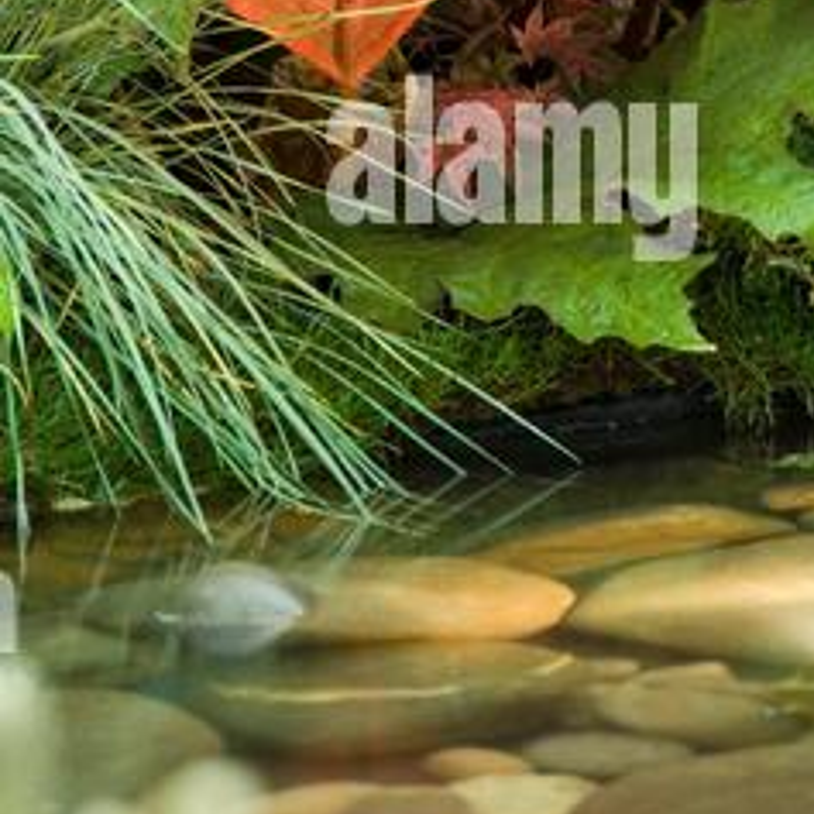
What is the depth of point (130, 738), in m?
2.272
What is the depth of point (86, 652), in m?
2.568
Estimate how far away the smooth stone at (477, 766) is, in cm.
219.5
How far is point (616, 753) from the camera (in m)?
2.211
